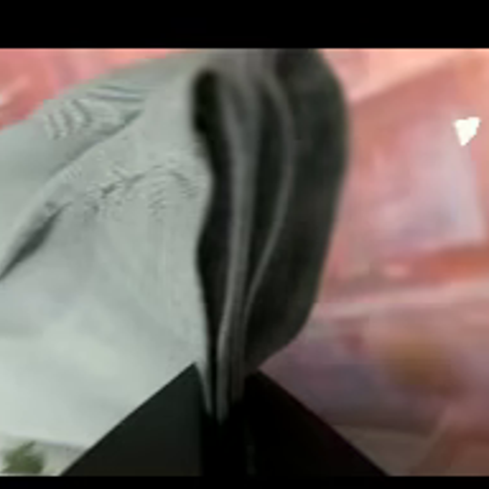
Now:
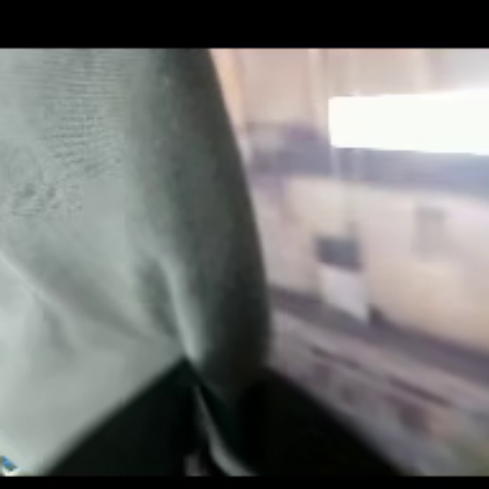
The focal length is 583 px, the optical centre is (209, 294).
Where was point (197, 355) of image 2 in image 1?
moved
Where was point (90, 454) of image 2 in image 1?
on the gripper
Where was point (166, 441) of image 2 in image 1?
on the gripper
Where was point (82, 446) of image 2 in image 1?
on the gripper
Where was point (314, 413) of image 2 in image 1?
on the gripper
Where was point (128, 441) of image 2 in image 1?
on the gripper
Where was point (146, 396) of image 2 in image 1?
on the gripper
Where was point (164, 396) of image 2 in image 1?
on the gripper
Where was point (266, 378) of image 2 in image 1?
on the gripper
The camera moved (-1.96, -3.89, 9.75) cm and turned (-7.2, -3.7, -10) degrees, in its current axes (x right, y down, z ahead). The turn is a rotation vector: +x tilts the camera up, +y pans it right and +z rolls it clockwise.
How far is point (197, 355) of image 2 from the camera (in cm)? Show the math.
Same point in image 1: it moved, so can't triangulate
Estimated depth ≈ 13.2 cm
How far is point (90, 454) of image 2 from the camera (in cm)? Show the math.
Same point in image 1: it moves with the camera, so can't triangulate
Estimated depth ≈ 10.5 cm
